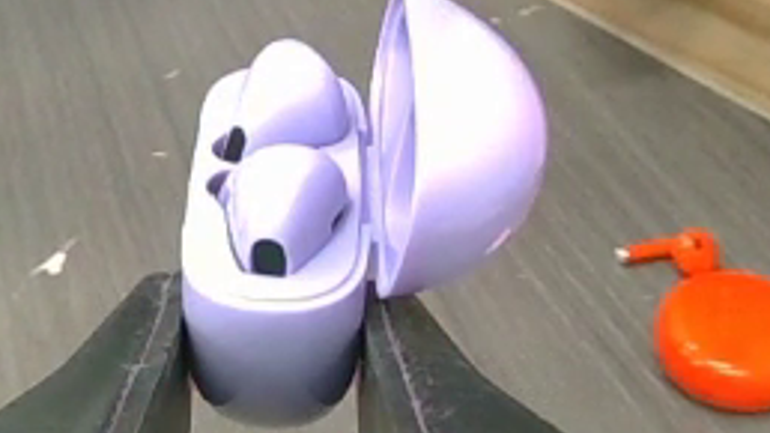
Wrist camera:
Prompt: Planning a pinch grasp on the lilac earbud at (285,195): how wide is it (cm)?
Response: about 1.3 cm

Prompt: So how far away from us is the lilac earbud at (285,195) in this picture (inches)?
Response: about 4.9 in

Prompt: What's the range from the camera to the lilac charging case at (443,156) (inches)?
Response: about 4.6 in

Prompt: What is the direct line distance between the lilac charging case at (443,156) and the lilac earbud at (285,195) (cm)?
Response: about 1.7 cm

